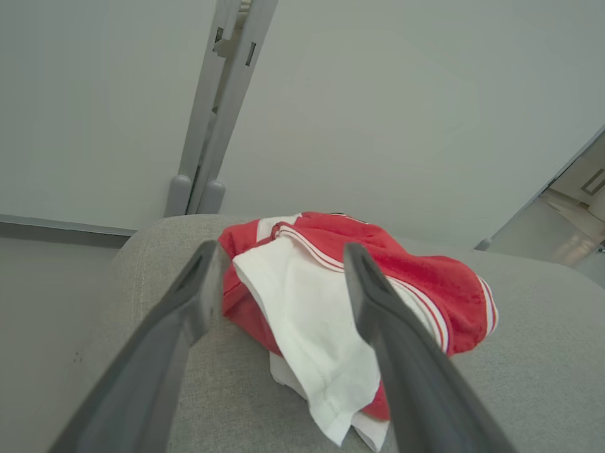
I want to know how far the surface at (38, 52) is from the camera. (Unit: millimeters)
About 428 millimeters
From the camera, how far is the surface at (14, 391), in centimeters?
About 40.4 centimeters
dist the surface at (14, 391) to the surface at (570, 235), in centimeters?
About 391.6 centimeters
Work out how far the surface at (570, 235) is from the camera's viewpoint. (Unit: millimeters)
About 3012 millimeters
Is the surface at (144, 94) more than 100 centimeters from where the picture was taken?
No
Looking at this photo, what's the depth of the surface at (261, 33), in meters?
About 0.513 meters
